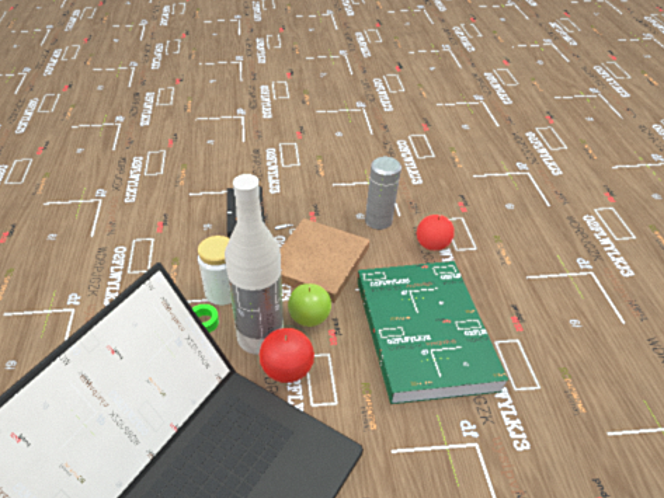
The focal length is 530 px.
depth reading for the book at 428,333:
83 cm
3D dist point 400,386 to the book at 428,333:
11 cm
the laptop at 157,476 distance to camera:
66 cm
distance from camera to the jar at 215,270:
83 cm
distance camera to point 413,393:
76 cm
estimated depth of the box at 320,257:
96 cm
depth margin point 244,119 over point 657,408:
55 cm
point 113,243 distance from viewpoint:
100 cm
